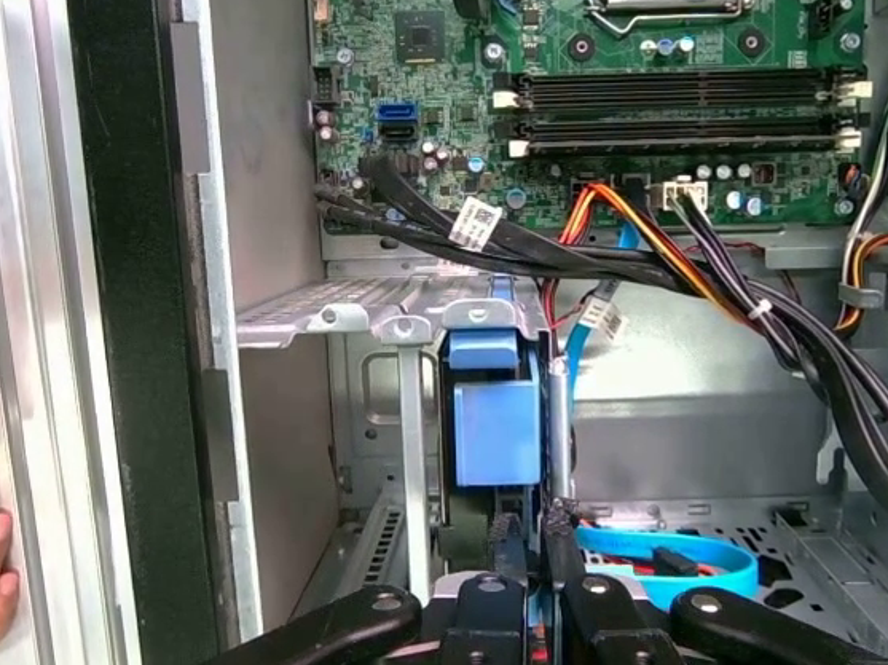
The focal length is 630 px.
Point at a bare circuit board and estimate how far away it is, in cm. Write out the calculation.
Position in the image: (584, 18)
Opposite edges: (314, 66), (861, 66)
Apparent size = 861 - 314 = 547 px
Physical size ~ 24.1 cm
Distance = focal length * physical size / apparent size = 630 * 24.1 / 547 = 27.8 cm
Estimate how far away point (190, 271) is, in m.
0.14
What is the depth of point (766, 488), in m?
0.32
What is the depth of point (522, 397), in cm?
15.5
